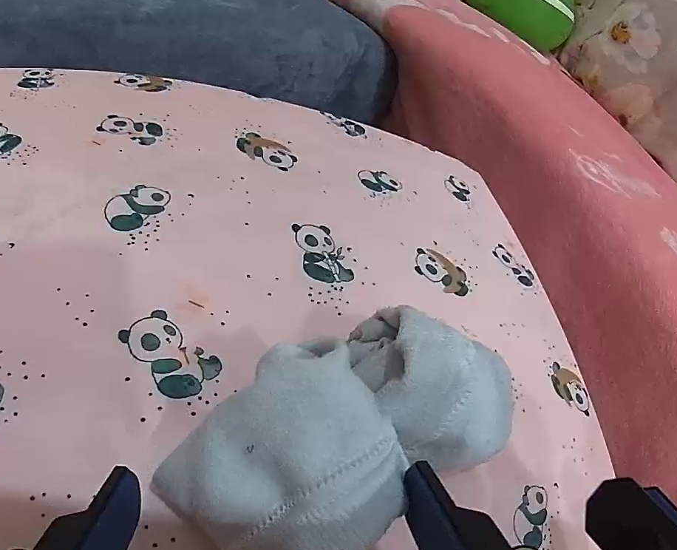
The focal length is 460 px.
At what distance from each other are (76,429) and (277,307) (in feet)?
0.30

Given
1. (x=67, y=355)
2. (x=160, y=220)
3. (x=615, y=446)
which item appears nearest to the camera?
(x=67, y=355)

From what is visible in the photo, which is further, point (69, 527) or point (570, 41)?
point (570, 41)

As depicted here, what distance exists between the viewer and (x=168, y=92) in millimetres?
259

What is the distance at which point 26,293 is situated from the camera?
13.6cm

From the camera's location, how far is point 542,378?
8.98 inches

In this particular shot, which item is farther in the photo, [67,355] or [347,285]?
[347,285]

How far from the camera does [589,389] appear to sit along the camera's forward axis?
39.1cm

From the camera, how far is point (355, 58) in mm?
565

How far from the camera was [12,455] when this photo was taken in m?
0.10

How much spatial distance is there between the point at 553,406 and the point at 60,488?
0.23 metres

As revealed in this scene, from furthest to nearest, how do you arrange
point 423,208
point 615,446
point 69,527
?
point 615,446 → point 423,208 → point 69,527

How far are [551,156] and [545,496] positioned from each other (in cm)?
34.8

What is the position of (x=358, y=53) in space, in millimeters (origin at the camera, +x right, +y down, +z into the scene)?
(36, -300, 565)

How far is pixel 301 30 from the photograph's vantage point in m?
0.51

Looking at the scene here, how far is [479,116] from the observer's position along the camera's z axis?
48.2 centimetres

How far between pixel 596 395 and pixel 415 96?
16.41 inches

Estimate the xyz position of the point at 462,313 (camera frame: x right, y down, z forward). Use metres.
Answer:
(0.064, 0.018, 0.230)

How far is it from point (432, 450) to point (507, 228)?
0.791 feet

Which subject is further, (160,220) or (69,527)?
(160,220)

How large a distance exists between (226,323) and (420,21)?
0.56 metres

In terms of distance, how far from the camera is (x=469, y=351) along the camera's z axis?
0.453ft

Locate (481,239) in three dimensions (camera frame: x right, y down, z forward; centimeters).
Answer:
(9.5, -2.5, 29.1)
